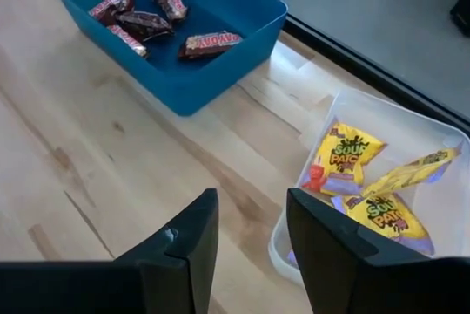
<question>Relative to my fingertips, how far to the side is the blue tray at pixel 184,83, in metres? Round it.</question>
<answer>0.06 metres to the left</answer>
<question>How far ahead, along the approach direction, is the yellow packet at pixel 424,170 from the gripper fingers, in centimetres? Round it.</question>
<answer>13 centimetres</answer>
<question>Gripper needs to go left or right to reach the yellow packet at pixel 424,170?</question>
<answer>right</answer>
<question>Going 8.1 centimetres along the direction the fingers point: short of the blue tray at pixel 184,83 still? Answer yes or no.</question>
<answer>yes</answer>
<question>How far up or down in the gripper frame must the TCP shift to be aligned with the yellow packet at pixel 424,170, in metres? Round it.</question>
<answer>0.04 metres down</answer>
